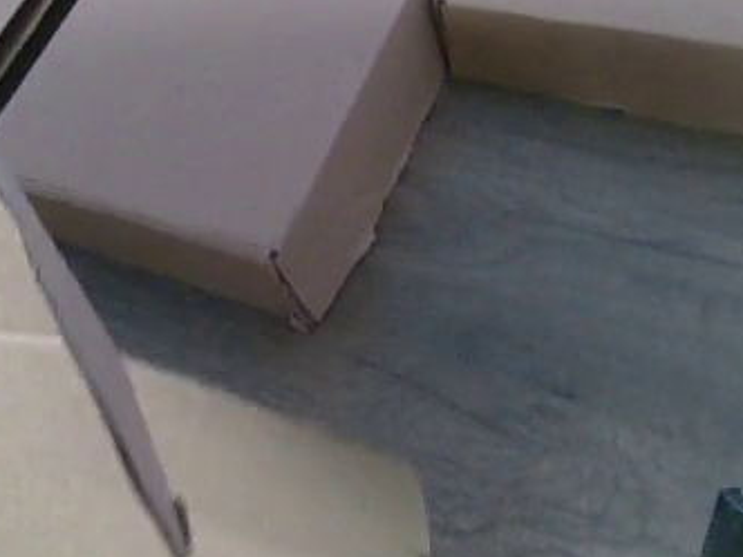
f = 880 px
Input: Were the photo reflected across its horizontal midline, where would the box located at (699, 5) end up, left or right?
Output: right
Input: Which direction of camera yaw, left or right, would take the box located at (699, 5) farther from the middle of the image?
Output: left
